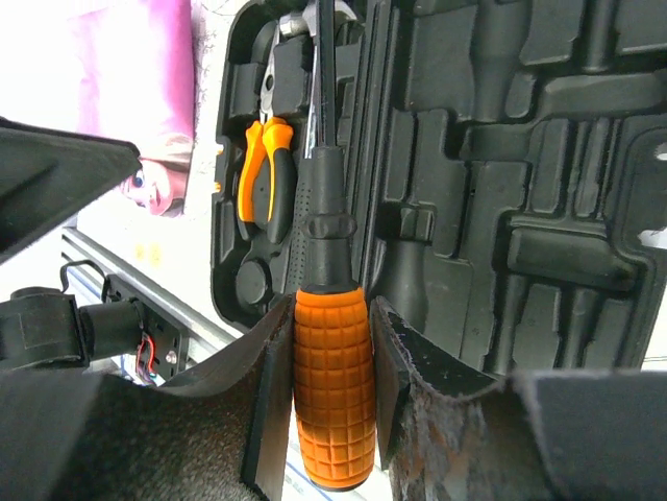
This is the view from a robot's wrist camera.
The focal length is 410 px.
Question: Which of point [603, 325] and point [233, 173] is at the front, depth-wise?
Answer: point [603, 325]

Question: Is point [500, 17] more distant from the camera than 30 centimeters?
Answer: no

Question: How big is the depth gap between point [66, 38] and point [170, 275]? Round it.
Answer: about 14 centimeters

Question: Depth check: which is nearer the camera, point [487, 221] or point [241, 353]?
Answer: point [241, 353]

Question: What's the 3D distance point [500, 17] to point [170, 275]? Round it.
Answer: about 39 centimeters

